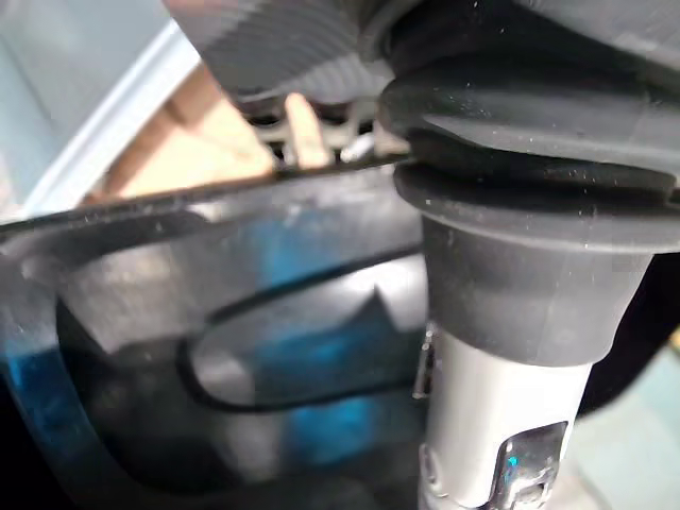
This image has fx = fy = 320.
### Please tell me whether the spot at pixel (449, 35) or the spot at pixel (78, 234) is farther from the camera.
spot at pixel (78, 234)

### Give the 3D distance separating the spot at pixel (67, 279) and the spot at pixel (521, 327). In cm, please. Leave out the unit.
15.3

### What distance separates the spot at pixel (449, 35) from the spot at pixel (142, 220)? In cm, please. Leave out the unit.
10.0

